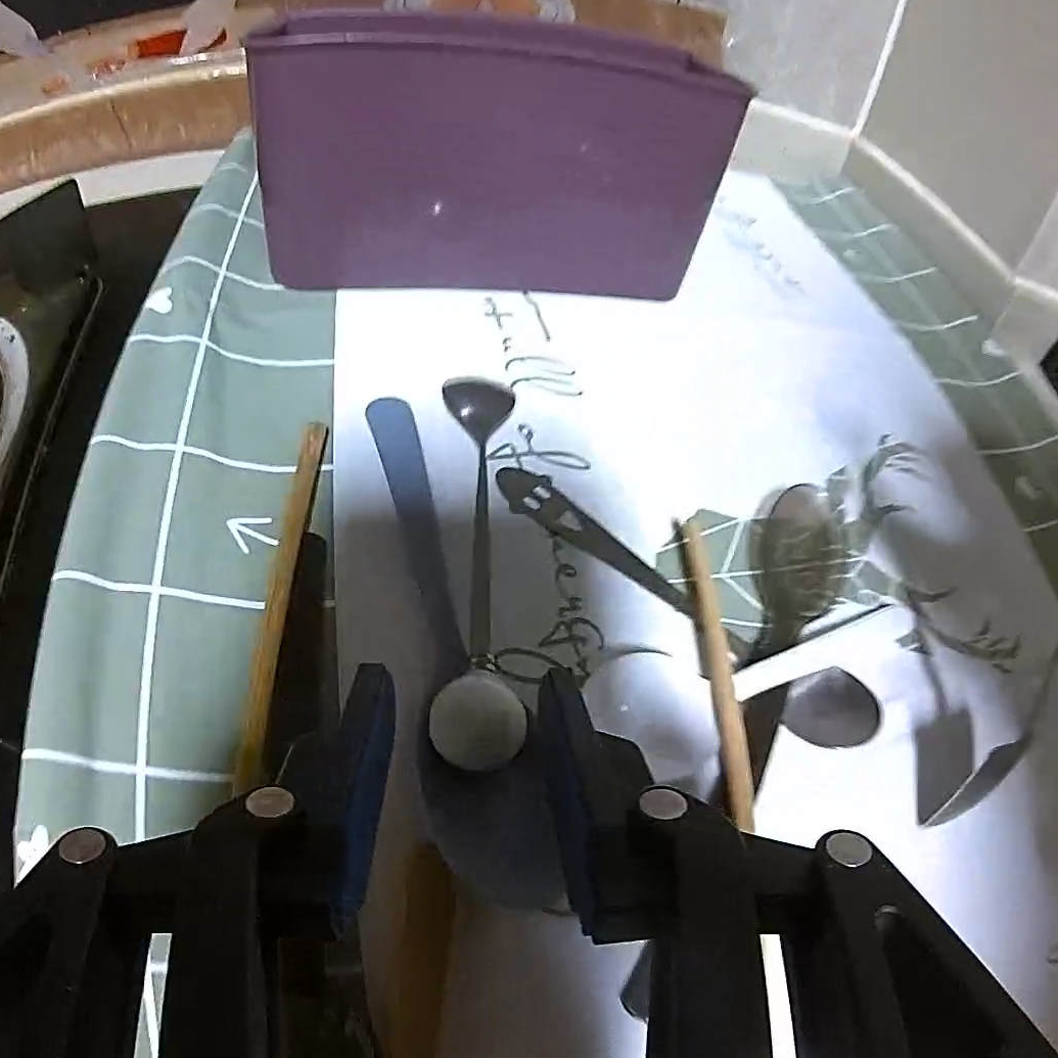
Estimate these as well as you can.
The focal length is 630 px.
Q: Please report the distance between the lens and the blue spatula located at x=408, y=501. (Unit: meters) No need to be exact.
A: Approximately 0.19 m.
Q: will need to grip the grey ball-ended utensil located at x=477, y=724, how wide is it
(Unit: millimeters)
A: About 24 mm, judging by the image.
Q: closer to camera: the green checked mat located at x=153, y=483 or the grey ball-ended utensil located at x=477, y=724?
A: The grey ball-ended utensil, I think.
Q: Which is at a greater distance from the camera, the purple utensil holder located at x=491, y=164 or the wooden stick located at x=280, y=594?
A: the purple utensil holder
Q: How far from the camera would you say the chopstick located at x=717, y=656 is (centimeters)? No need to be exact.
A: Looks like 16 cm.
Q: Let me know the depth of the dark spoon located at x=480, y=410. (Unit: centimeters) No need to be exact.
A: Around 21 cm.
